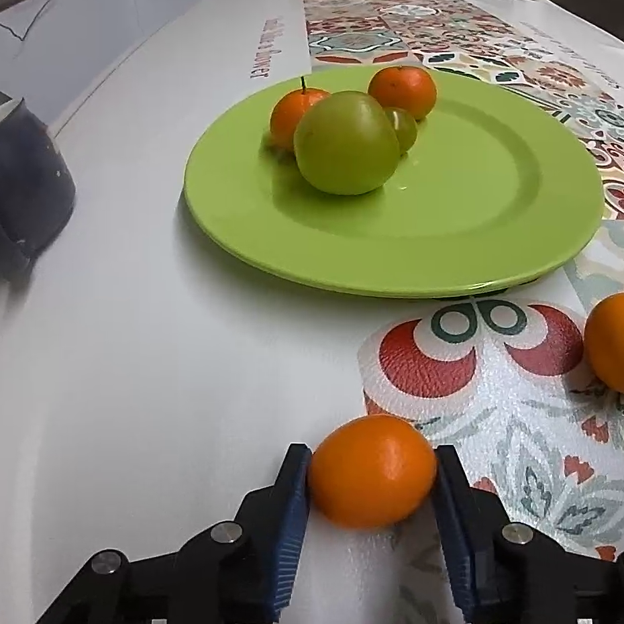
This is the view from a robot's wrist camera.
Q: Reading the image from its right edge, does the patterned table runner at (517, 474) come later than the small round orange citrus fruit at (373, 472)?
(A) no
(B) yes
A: (A) no
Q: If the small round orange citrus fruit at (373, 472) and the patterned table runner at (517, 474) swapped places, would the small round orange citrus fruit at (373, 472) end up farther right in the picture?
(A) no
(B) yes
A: (B) yes
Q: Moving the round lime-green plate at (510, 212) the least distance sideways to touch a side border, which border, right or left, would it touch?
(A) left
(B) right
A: (B) right
